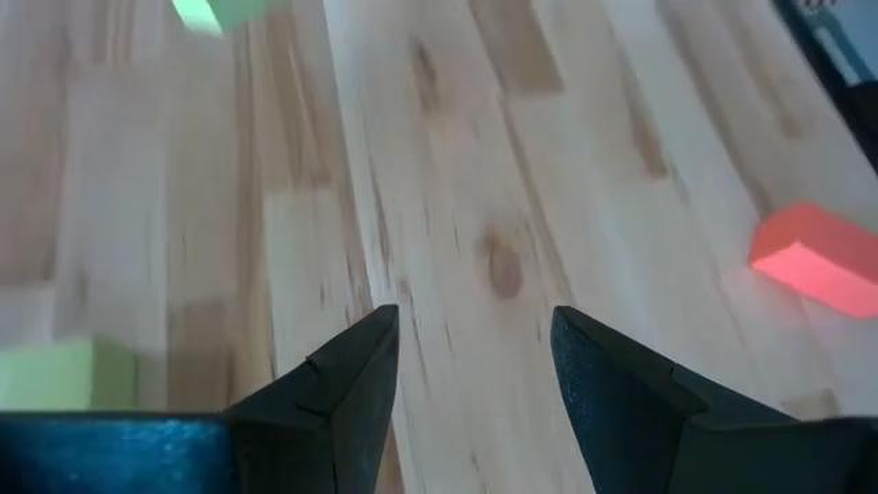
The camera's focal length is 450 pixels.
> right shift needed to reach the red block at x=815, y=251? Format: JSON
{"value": true}
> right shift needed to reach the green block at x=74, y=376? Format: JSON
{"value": false}
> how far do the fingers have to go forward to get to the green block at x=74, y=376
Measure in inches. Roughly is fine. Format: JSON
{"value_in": 1}
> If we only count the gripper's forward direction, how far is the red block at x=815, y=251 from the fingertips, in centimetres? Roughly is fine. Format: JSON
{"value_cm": 10}
